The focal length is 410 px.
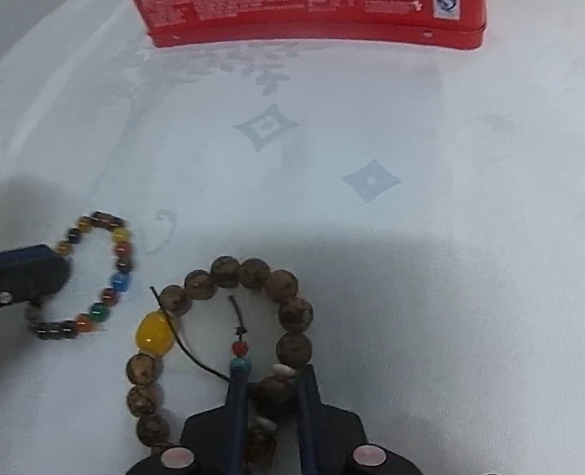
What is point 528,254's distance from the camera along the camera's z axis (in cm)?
12.4

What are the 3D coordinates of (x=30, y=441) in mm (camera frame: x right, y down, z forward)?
(-99, 75, 118)

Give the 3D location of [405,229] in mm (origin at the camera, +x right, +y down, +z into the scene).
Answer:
(40, -3, 140)

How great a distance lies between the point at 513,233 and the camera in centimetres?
13.0

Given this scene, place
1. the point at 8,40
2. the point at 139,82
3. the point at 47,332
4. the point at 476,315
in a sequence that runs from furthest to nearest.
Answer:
the point at 8,40, the point at 139,82, the point at 47,332, the point at 476,315

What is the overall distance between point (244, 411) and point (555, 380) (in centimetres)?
9.0

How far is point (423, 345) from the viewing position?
115 mm

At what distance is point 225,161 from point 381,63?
101 mm

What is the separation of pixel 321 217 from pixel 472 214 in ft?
0.181

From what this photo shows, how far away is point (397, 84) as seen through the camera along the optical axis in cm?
19.1

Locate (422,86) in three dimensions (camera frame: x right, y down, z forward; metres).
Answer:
(0.064, -0.075, 0.187)

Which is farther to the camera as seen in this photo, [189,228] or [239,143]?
[239,143]

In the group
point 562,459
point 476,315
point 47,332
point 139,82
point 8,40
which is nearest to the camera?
point 562,459

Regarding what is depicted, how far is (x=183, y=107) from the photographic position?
21.7 centimetres

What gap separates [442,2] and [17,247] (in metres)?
0.264

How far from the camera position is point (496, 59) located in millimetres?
192

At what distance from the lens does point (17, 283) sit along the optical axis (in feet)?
0.458

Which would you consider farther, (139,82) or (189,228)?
(139,82)

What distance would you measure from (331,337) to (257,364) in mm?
24

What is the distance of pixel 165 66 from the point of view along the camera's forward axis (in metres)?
0.256

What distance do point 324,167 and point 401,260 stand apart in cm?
5.3

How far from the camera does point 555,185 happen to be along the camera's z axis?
0.452 feet

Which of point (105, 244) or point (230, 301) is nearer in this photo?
point (230, 301)
